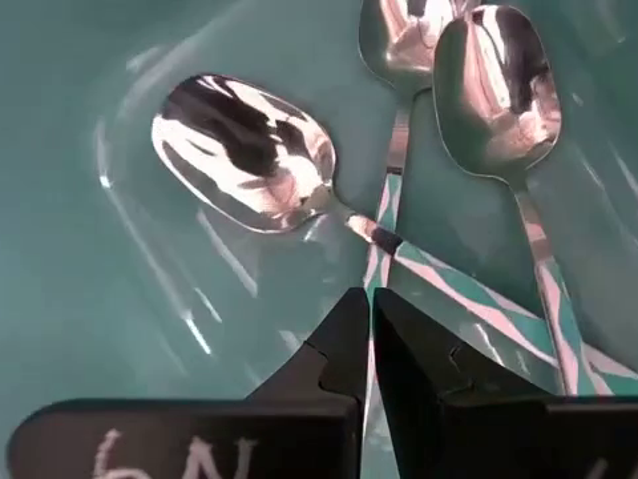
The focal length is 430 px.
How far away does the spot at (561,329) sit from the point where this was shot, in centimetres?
I'd estimate 12.9 cm.
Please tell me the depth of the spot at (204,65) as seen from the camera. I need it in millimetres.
About 149 mm.
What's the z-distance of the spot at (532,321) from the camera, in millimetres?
About 130 mm.
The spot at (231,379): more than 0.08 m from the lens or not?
Yes.
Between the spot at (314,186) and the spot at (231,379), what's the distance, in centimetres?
It comes to 7.2 cm.
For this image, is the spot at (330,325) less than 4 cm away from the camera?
No.
